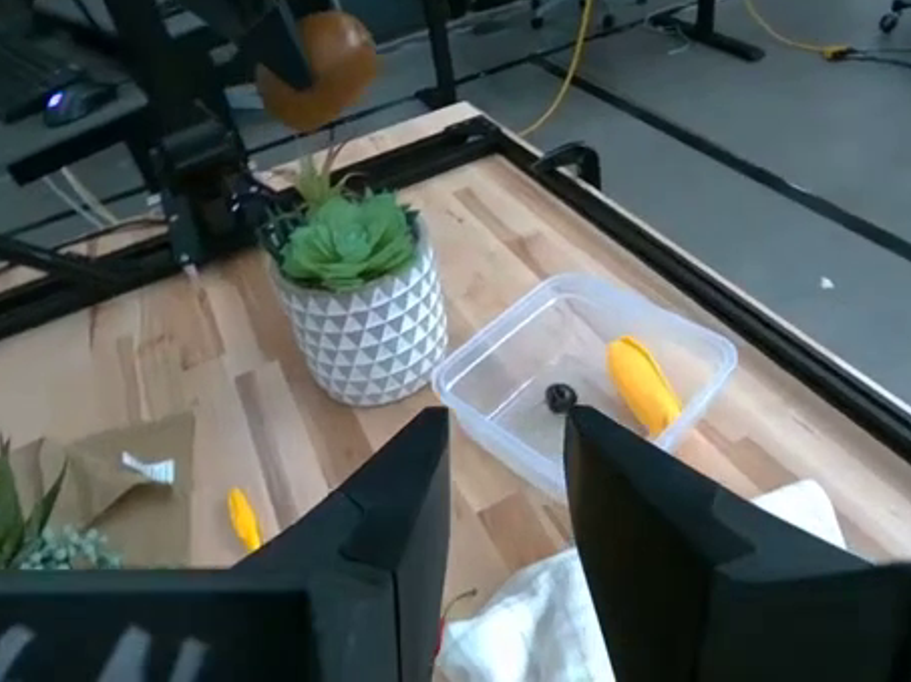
TCP to the cloth located at x=531, y=638 along tool axis:
18.7 cm.
up-down alignment to the cloth located at x=531, y=638, tool frame:
Down by 24.4 cm.
lateral move to align with the cloth located at x=531, y=638:
Right by 3.4 cm.
